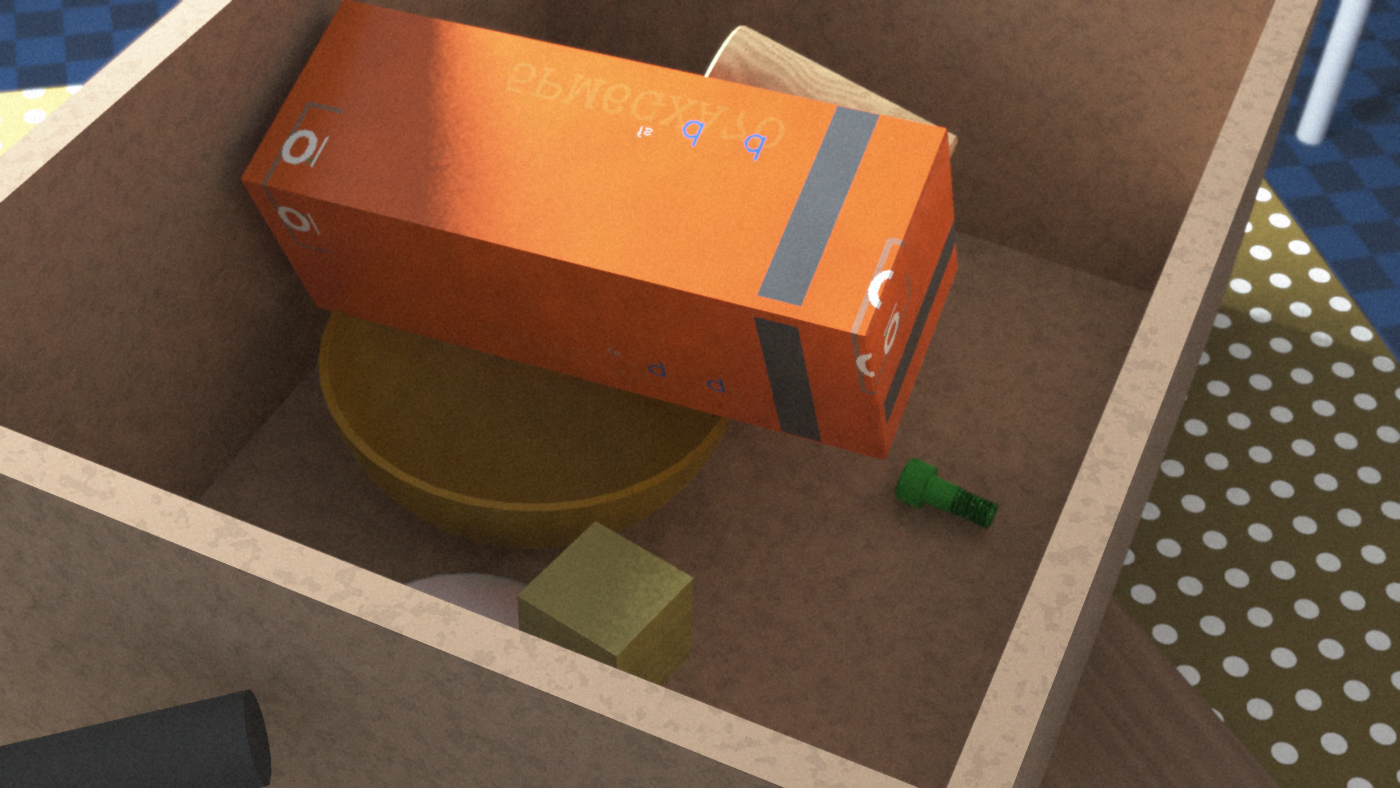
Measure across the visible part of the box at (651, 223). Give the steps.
Real size ≈ 21.2 cm
Endpoints: (273, 121), (944, 302)
Size in the image = √((944 − 273)² + (302 − 121)²) = 695 px
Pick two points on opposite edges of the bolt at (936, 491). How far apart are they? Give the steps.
Real size ≈ 3.4 cm
Endpoints: (900, 476), (994, 517)
Size in the image = √((994 − 900)² + (517 − 476)²) = 103 px
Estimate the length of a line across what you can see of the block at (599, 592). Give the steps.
Real size ≈ 4.6 cm
Endpoints: (543, 570), (690, 628)
Size in the image = √((690 − 543)² + (628 − 570)²) = 158 px
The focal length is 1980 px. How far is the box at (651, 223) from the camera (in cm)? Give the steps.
Distance = focal length × real size / size in the image = 1980 × 21.2 / 695 = 60.4 cm
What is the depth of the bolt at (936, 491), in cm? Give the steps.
Distance = focal length × real size / size in the image = 1980 × 3.4 / 103 = 65.4 cm
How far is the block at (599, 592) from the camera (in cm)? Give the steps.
Distance = focal length × real size / size in the image = 1980 × 4.6 / 158 = 57.6 cm
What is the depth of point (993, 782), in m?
0.398
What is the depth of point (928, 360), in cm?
73.3
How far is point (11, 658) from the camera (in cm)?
49.5
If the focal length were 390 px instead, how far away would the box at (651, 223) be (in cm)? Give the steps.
Distance = focal length × real size / size in the image = 390 × 21.2 / 695 = 11.9 cm
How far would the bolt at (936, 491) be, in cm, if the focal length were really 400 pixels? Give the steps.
Distance = focal length × real size / size in the image = 400 × 3.4 / 103 = 13.2 cm
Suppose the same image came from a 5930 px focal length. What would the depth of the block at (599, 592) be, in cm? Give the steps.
Distance = focal length × real size / size in the image = 5930 × 4.6 / 158 = 172.6 cm
